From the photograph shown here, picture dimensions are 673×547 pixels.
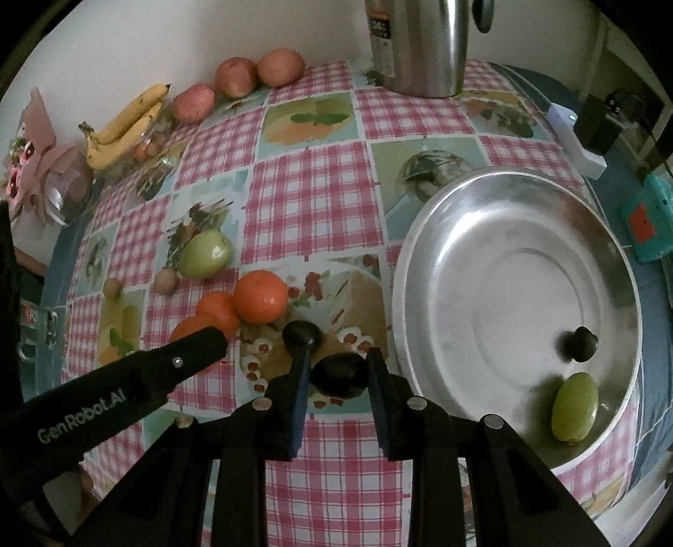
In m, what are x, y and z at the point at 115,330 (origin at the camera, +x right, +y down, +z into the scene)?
(-0.261, 0.049, 0.221)

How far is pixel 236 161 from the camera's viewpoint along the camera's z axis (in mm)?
252

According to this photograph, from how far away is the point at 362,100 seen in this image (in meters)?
0.249

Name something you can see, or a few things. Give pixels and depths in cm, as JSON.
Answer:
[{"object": "metal bowl", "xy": [420, 261], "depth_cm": 15.9}, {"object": "dark fruit", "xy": [336, 374], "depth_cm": 11.0}]

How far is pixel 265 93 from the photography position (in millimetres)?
301

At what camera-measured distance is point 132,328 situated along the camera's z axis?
0.215m

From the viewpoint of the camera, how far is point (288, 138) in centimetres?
24.6

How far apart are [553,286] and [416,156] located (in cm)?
16.6

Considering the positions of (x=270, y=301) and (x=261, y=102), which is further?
(x=261, y=102)

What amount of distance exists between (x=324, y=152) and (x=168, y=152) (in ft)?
0.916

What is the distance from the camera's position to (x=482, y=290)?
16.4 centimetres

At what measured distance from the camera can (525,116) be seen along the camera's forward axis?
20.4 centimetres

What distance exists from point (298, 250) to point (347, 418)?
0.424 feet

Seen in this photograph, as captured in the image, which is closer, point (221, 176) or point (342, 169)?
point (342, 169)

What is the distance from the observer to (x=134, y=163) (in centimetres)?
32.0

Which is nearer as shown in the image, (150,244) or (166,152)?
(150,244)

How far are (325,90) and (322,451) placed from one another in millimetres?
394

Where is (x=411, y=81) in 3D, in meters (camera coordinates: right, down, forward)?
(0.091, -0.248, 0.224)
